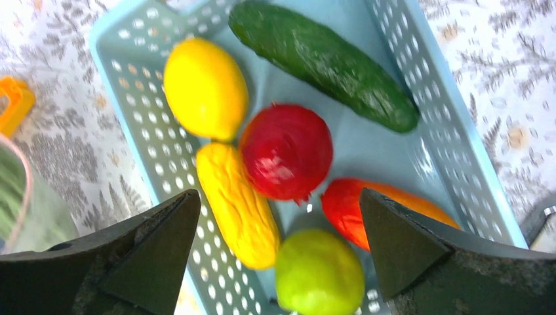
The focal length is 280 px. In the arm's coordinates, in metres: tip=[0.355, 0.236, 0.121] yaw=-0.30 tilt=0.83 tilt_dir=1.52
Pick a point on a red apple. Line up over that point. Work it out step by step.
Red apple: pixel (286, 153)
Spot straight below the gripper: (300, 180)
Offset right in the picture ~ -0.008 m
Offset up in the picture ~ 0.019 m
Picture right, in the arm's axes = (cos(yaw), sin(yaw)) = (cos(-0.30), sin(-0.30)) = (0.955, -0.296)
Picture up, in the arm's axes = (-sin(yaw), cos(yaw)) = (0.296, 0.955)
Move = offset right * picture right + offset up * picture up = -0.008 * (0.955, -0.296) + 0.019 * (0.296, 0.955) = (-0.002, 0.021) m
New position = tip + move = (0.355, 0.236) + (-0.002, 0.021) = (0.353, 0.257) m
Length of the move = sqrt((-0.002)**2 + 0.021**2) = 0.021 m
Lined up already (within 0.02 m)? 0.021 >= 0.02, so no
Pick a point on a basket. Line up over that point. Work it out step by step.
Basket: pixel (453, 125)
Spot straight below the gripper: (300, 180)
Offset right in the picture ~ 0.093 m
Offset up in the picture ~ 0.036 m
Picture right, in the arm's axes = (cos(yaw), sin(yaw)) = (cos(-0.30), sin(-0.30)) = (0.955, -0.296)
Picture up, in the arm's axes = (-sin(yaw), cos(yaw)) = (0.296, 0.955)
Move = offset right * picture right + offset up * picture up = 0.093 * (0.955, -0.296) + 0.036 * (0.296, 0.955) = (0.099, 0.007) m
New position = tip + move = (0.355, 0.236) + (0.099, 0.007) = (0.454, 0.243) m
Length of the move = sqrt(0.099**2 + 0.007**2) = 0.099 m
Lined up already (within 0.02 m)? 0.099 >= 0.02, so no
